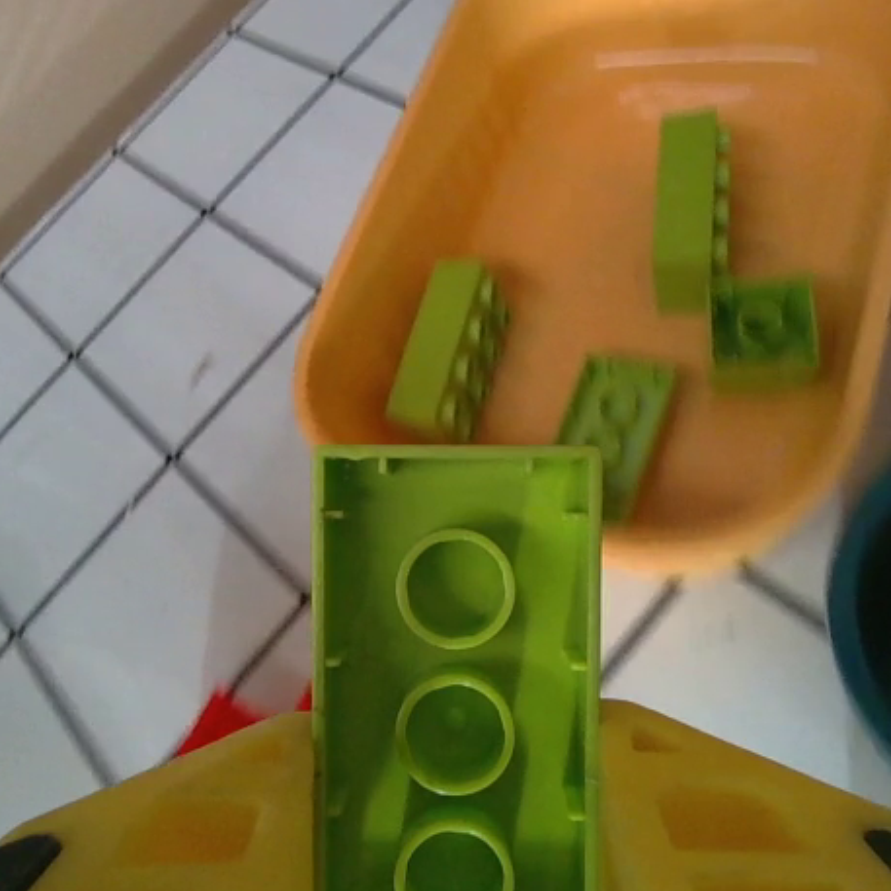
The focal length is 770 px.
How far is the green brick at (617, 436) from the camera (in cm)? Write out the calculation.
Physical size ~ 3.2 cm
Opposite edges: (565, 419), (654, 449)
Size in the image = sqrt((654 - 565)**2 + (449 - 419)**2) = 94 px
Depth = focal length * physical size / size in the image = 770 * 3.2 / 94 = 26.2 cm
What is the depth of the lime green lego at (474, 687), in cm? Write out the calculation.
Physical size ~ 2.9 cm
Opposite edges: (316, 687), (597, 687)
Size in the image = 597 - 316 = 281 px
Depth = focal length * physical size / size in the image = 770 * 2.9 / 281 = 7.9 cm
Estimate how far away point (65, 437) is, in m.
0.365
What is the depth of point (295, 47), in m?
0.427
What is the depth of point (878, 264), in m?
0.190
